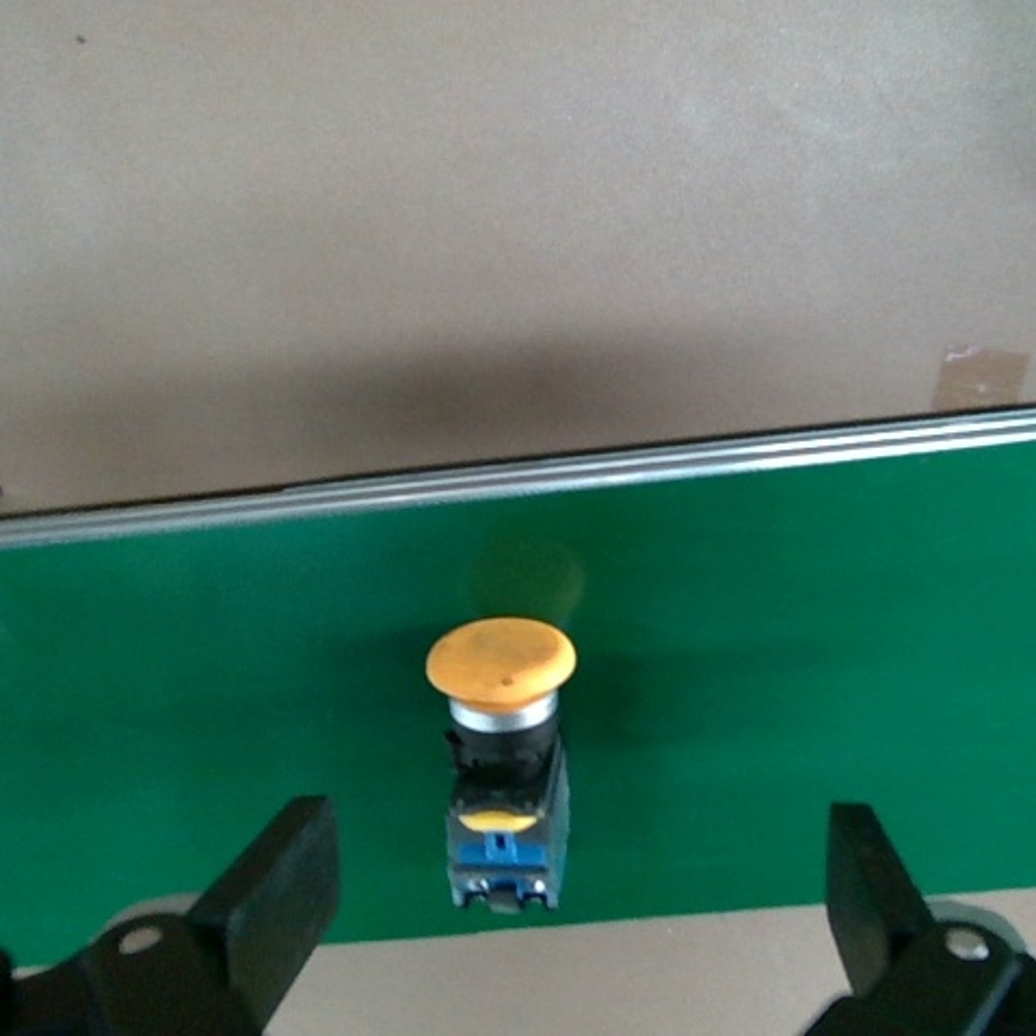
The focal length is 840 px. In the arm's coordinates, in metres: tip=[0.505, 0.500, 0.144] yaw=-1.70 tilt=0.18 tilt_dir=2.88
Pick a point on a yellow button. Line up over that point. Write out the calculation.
Yellow button: pixel (498, 662)
Where the gripper would land: (611, 646)
Offset right in the picture ≈ -0.029 m
Offset up in the picture ≈ 0.004 m
Picture right, in the arm's axes = (cos(yaw), sin(yaw)) = (cos(-1.70), sin(-1.70)) = (-0.129, -0.992)
Picture up, in the arm's axes = (-sin(yaw), cos(yaw)) = (0.992, -0.129)
Move = offset right * picture right + offset up * picture up = -0.029 * (-0.129, -0.992) + 0.004 * (0.992, -0.129) = (0.008, 0.028) m
Goal = tip + move = (0.505, 0.500) + (0.008, 0.028) = (0.513, 0.528) m
Distance to move = sqrt(0.008^2 + 0.028^2) = 0.029 m
Lined up before the move (within 0.02 m)? 0.029 >= 0.02, so no
